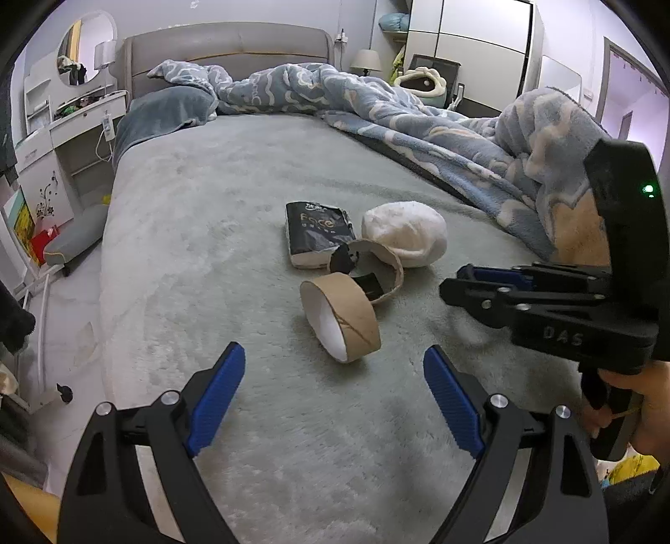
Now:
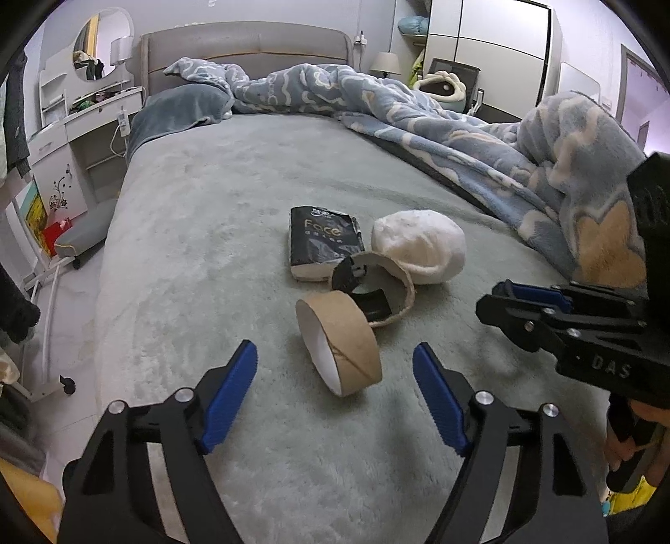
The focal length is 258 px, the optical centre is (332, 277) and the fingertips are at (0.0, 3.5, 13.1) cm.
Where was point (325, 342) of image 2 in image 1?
[329, 316]
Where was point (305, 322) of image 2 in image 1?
[309, 302]
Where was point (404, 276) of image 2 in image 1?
[393, 259]
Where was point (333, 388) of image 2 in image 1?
[338, 357]
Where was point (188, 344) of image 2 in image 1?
[200, 331]
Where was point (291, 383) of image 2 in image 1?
[300, 357]
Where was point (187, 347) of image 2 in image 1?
[199, 334]
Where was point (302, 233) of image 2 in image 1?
[299, 226]
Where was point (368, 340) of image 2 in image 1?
[368, 312]
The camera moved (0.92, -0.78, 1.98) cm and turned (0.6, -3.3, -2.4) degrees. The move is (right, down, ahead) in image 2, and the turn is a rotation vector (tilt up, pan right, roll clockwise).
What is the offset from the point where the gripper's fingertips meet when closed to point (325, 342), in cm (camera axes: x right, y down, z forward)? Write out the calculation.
In image 1: (329, 316)
Lens distortion: small
Corrected for the turn = (329, 316) rotated by (-0.6, 3.3, 2.4) degrees = (342, 319)
Parallax in y = 319 − 342 = -23 px
Pixels from centre = 319 − 277 = 42 px
Depth = (focal length × move down − pixels from centre × move ahead) / parallax = (258 × (-0.78) − 42 × 1.98) / (-23) = (-201.24 − 83.16) / (-23) = -284.4 / (-23) = 12.4 cm
Right of the camera = (x − centre x) × depth / focal length = (325 − 332) × 12.4 / 258 = -0.3 cm
Down from the camera = (y − centre y) × depth / focal length = (342 − 277) × 12.4 / 258 = 3.1 cm
From the fingertips = (right, down, depth) − fingertips = (-0.3, 3.1, 12.4) − (0.0, 3.5, 13.1) = (-0.3, -0.4, -0.7) cm
Would closing now pinch that exact spot? yes
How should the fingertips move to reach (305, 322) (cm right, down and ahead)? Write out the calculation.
In image 1: (309, 302)
Lens distortion: small
Corrected for the turn = (309, 302) rotated by (-0.6, 3.3, 2.4) degrees = (323, 304)
Parallax in x = 323 − 305 = 18 px
Pixels from centre = 323 − 332 = -9 px
Depth = (focal length × move right − pixels from centre × move ahead) / parallax = (258 × 0.92 − (-9) × 1.98) / 18 = (237.36 − (-17.82)) / 18 = 255.18 / 18 = 14.2 cm
Right of the camera = (x − centre x) × depth / focal length = (305 − 332) × 14.2 / 258 = -1.5 cm
Down from the camera = (y − centre y) × depth / focal length = (322 − 277) × 14.2 / 258 = 2.5 cm
From the fingertips = (right, down, depth) − fingertips = (-1.5, 2.5, 14.2) − (0.0, 3.5, 13.1) = (-1.5, -1.0, 1.1) cm
Would closing now pinch that exact spot? maybe
